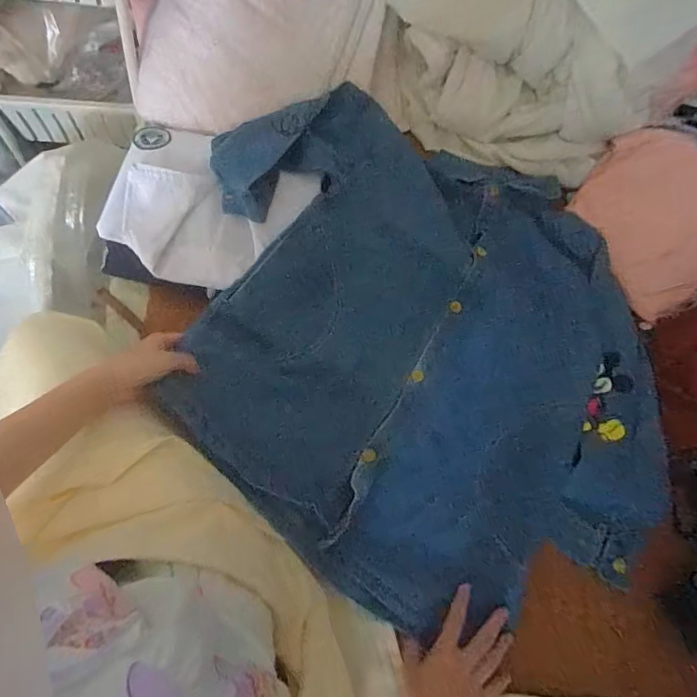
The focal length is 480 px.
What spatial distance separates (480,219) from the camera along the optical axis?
0.75 meters

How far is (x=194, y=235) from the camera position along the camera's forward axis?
633 mm

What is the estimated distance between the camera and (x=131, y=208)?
24.17 inches

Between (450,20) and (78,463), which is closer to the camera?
(78,463)

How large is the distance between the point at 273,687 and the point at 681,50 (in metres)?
0.97

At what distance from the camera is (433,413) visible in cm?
65.9

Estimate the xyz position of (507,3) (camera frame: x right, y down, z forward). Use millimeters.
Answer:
(239, -524, 714)

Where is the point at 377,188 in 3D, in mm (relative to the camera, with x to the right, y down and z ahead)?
(41, -243, 712)

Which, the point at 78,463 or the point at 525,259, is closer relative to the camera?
the point at 78,463

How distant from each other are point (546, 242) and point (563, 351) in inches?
6.97

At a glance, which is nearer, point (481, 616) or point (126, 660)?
point (126, 660)

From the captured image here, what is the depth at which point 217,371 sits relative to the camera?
0.57 m

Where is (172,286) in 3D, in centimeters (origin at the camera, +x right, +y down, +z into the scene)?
(-25.4, -9.0, 65.8)

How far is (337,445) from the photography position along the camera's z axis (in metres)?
0.61

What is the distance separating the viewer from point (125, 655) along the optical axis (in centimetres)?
25.8

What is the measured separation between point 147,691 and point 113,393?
1.004 ft

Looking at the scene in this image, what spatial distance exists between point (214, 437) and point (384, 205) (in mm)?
415

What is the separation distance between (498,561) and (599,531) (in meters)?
0.14

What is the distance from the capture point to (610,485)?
64.2 centimetres

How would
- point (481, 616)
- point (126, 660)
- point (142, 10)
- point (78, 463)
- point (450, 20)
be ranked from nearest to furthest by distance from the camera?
point (126, 660) < point (78, 463) < point (481, 616) < point (142, 10) < point (450, 20)

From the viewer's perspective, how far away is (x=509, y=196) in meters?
0.77

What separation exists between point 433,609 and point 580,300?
467 millimetres

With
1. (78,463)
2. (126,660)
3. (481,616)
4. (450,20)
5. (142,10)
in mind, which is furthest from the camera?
(450,20)
